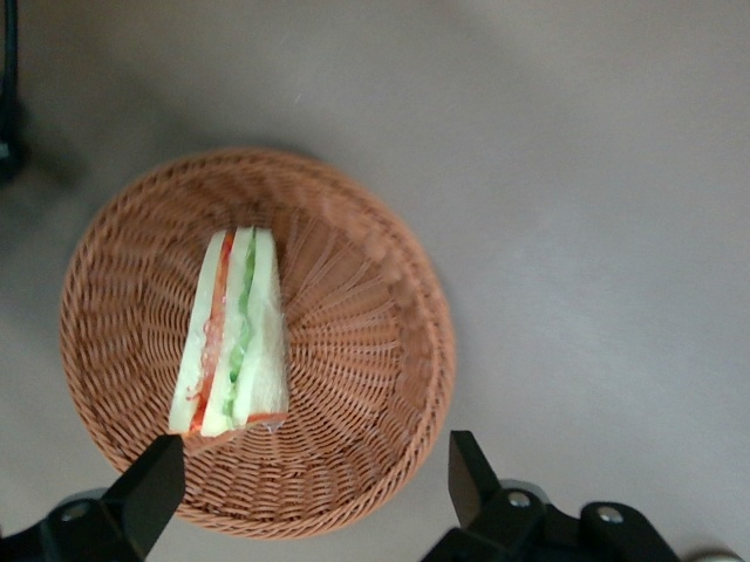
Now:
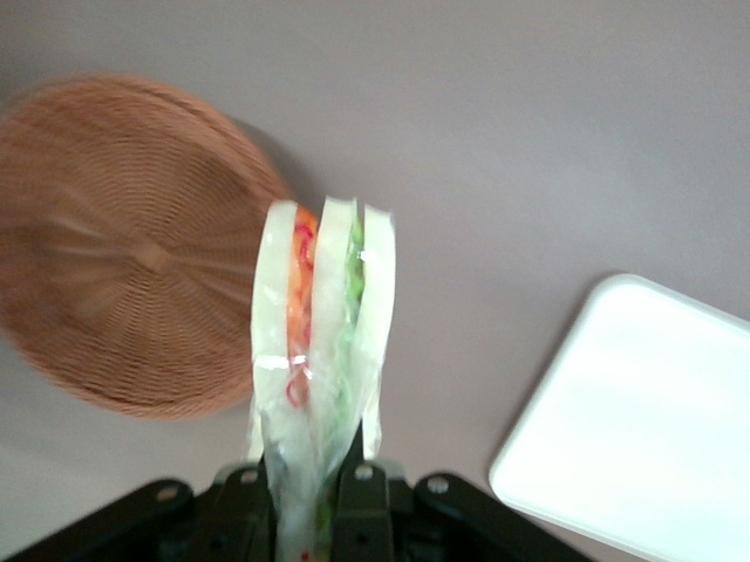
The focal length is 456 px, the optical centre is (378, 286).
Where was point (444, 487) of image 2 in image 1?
on the gripper
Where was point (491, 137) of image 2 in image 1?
[663, 358]
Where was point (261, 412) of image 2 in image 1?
moved
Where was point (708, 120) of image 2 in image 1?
out of view
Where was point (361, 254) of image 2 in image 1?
moved
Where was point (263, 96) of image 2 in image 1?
[446, 222]
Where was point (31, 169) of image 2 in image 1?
[171, 204]
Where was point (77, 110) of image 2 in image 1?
[257, 172]
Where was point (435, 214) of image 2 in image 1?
[570, 409]
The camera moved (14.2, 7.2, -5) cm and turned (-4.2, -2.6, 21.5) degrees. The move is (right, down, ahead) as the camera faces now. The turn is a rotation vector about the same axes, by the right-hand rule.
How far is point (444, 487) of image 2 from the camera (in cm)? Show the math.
Match in image 1: it moves with the camera, so can't triangulate
Depth by eye ≈ 10.8 cm
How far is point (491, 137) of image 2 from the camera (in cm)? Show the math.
Match in image 1: (663, 358)
Lens distortion: small
With the camera's turn undone = (663, 358) rotated by (4.2, 2.6, -21.5) degrees = (693, 210)
Parallax in x = 693 - 491 = 202 px
Pixels from centre = 693 - 378 = 315 px
Depth = (focal length × move right - pixels from centre × move ahead) / parallax = (456 × 14.2 - 315 × (-5)) / 202 = (6475.2 - (-1575)) / 202 = 8050.2 / 202 = 39.9 cm
